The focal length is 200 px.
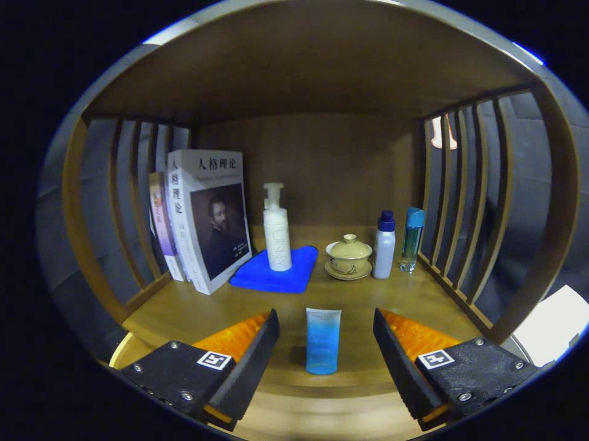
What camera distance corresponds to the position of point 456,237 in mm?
247

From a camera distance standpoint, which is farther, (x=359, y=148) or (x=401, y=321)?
(x=359, y=148)

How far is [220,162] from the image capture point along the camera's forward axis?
1.057 feet

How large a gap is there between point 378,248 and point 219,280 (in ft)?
0.944

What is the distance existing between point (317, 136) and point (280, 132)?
0.079 m

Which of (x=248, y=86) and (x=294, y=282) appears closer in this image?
(x=248, y=86)

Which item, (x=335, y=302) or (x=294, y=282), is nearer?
(x=335, y=302)

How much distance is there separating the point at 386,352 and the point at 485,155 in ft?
0.932

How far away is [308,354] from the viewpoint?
158mm

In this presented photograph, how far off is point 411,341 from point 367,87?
343 mm

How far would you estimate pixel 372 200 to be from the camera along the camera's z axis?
40.9 cm

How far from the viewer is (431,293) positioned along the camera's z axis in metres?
0.257

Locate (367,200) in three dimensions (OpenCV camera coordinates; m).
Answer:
(0.155, -0.051, 0.410)

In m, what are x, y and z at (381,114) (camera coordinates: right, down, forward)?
(0.172, -0.262, 0.338)

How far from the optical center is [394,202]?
1.320 ft

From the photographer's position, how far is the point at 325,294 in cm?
29.9

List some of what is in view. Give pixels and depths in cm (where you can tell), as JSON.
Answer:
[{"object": "white bottle", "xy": [384, 245], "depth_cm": 30.4}, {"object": "clear bottle", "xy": [411, 240]}]

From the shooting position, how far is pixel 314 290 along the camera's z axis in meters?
0.313
